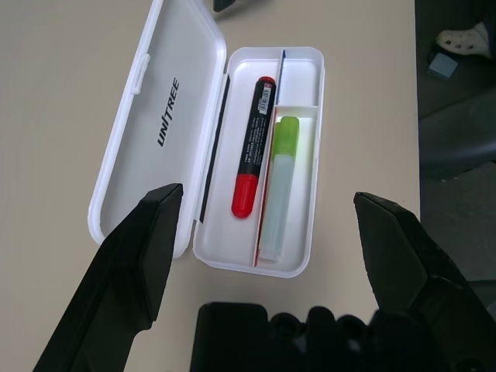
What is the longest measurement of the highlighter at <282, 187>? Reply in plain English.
It's 4.4 inches long.
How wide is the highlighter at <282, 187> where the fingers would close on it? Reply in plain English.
The highlighter at <282, 187>: about 0.7 inches.
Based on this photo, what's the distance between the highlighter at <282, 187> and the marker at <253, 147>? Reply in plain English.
I get 1.6 inches.
